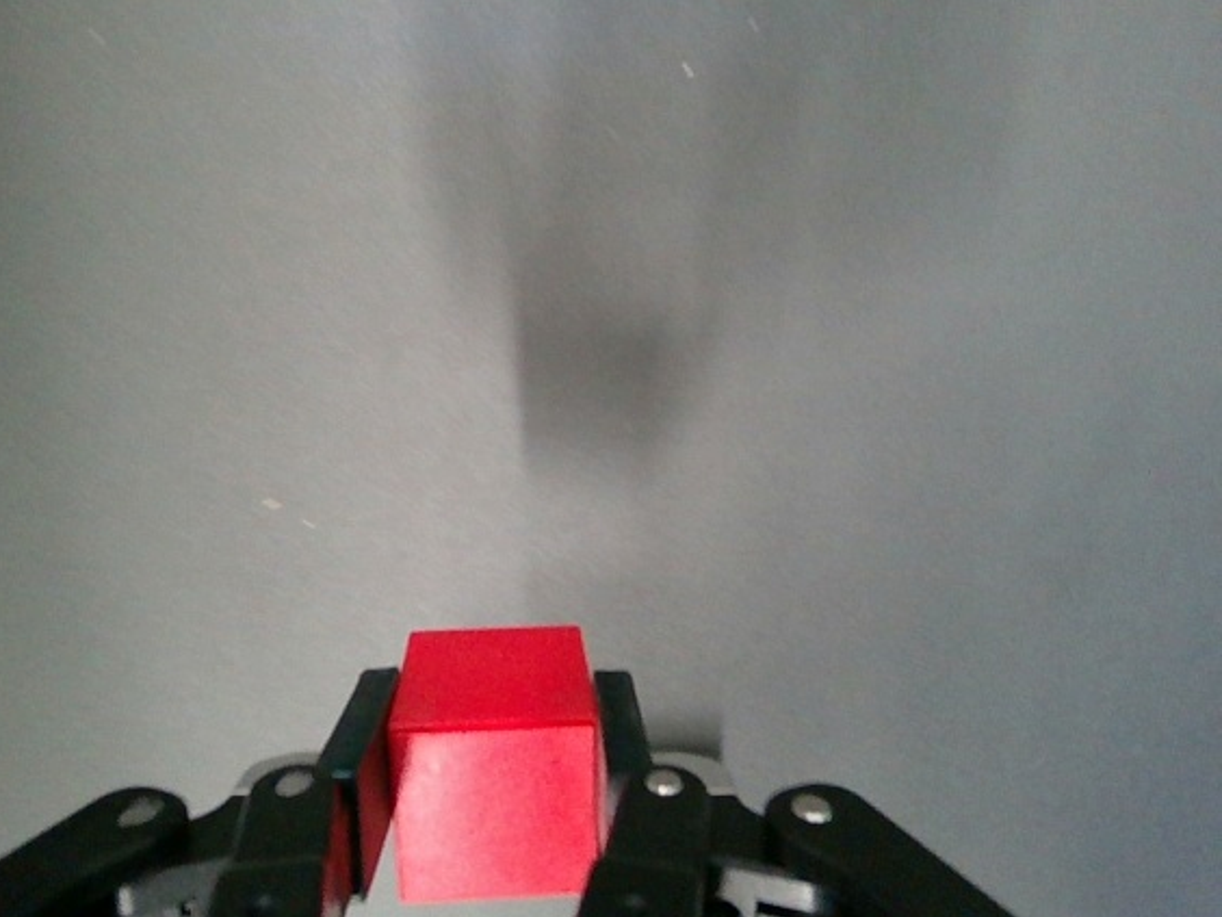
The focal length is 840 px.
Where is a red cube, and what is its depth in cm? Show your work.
Location: (492, 764)
Endpoints: (491, 630), (502, 898)
Apparent span = sqrt((502 - 491)**2 + (898 - 630)**2) = 268 px
Physical span ~ 4.5 cm
Distance = focal length * physical span / apparent span = 840 * 4.5 / 268 = 14.1 cm
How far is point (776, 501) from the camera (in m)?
0.238
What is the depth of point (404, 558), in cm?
24.9
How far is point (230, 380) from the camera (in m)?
0.233
